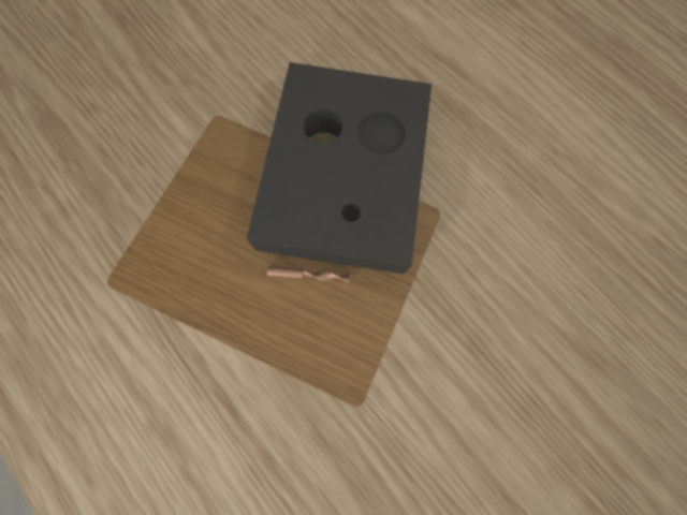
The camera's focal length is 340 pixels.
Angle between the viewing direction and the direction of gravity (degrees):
15
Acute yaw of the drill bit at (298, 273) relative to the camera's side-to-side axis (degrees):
5
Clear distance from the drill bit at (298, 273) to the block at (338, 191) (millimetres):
9
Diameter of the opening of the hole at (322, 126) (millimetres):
42
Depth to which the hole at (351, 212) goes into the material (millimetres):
20
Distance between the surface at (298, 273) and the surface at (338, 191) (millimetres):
93
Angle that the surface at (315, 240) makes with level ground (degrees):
0
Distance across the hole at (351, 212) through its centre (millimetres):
20
